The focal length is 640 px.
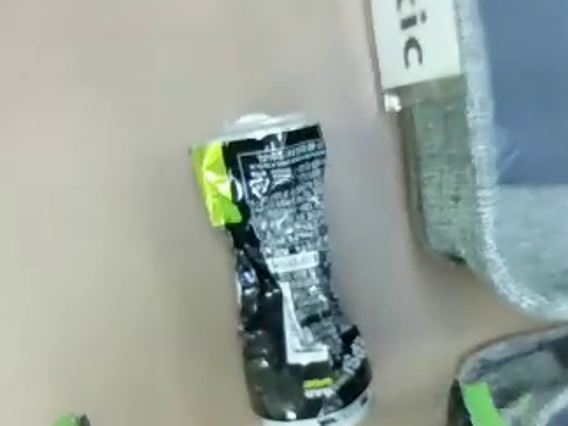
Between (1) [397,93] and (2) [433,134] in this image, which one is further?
(1) [397,93]

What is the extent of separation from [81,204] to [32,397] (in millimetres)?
102

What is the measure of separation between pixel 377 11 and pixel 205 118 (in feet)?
0.308

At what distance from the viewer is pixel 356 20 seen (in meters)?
0.292

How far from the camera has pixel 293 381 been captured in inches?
9.78

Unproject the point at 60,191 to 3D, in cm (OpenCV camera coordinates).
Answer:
(-10.6, -1.1, 28.9)

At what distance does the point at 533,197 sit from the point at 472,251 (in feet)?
0.239

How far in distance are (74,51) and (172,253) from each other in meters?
0.108

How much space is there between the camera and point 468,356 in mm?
304

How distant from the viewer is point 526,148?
29.1 cm

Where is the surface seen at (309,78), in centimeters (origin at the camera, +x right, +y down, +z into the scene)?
(1.2, -6.3, 29.3)

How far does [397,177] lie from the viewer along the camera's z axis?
297 mm

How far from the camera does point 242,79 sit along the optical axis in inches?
11.45

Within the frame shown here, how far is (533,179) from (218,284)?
160 millimetres

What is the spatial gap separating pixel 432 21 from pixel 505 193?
9.5 cm

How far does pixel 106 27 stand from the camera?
28.6cm

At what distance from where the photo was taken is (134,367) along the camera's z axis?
29.6cm

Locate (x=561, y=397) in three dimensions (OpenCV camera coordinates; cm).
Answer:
(11.0, 7.0, 22.6)

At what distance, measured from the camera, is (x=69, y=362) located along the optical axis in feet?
0.965

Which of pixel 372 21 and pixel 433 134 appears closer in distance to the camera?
pixel 433 134

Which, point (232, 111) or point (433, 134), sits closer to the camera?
point (433, 134)
